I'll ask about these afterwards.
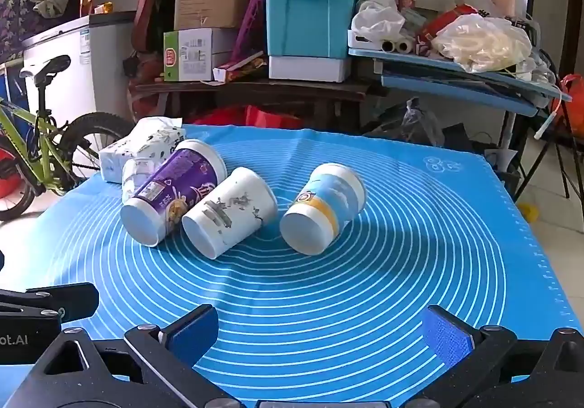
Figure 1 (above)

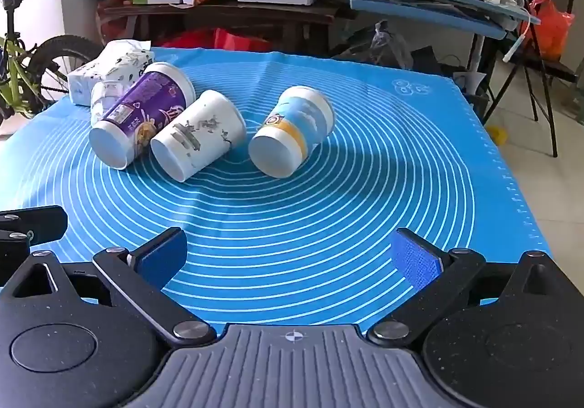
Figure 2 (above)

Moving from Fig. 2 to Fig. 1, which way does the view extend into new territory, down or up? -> Up
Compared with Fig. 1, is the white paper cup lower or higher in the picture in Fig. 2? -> Higher
